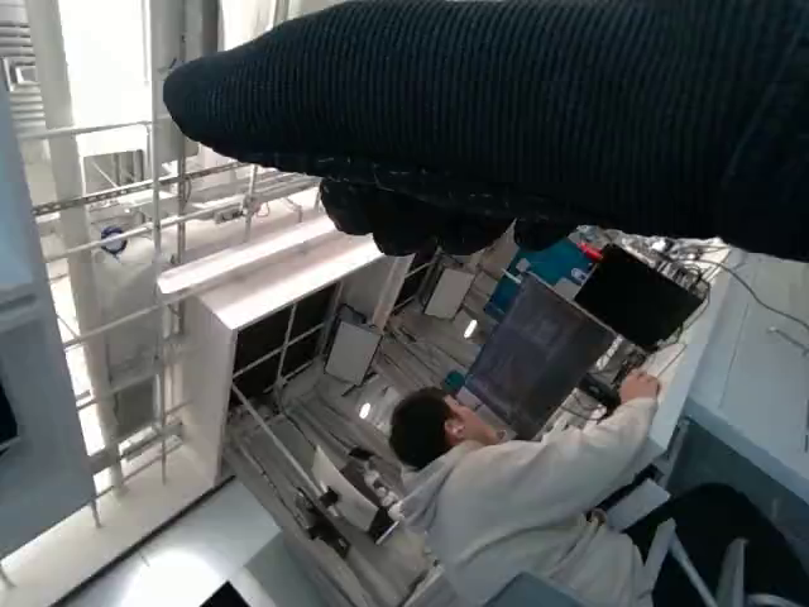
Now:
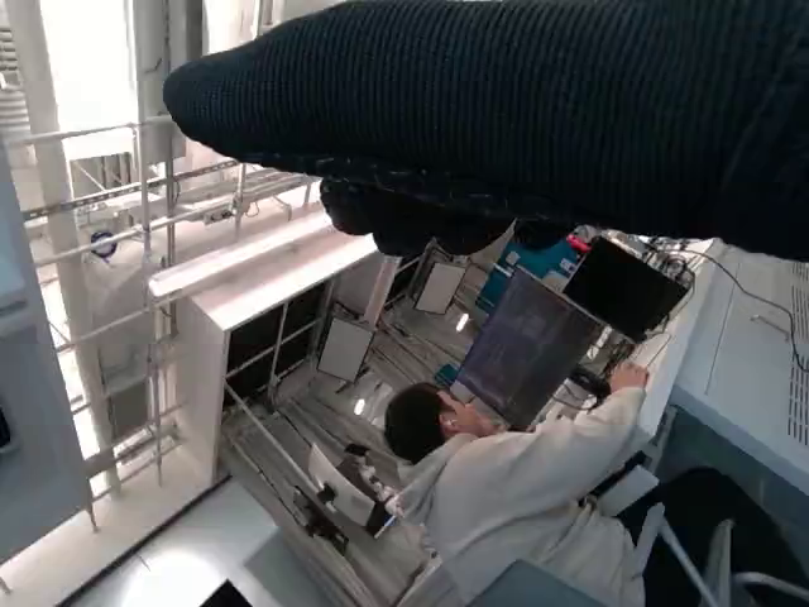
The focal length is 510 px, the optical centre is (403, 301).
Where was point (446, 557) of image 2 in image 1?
[449, 566]
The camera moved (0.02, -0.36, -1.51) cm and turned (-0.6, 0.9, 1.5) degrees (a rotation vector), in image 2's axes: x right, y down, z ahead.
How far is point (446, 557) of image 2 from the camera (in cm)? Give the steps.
In image 1: (449, 566)
Lens distortion: small
Without the rotation = (449, 566) rotated by (0.6, -0.9, -1.5) degrees = (448, 558)
Shift in x = 448 - 446 = 2 px, too small to triangulate
Depth ≈ 100.5 cm
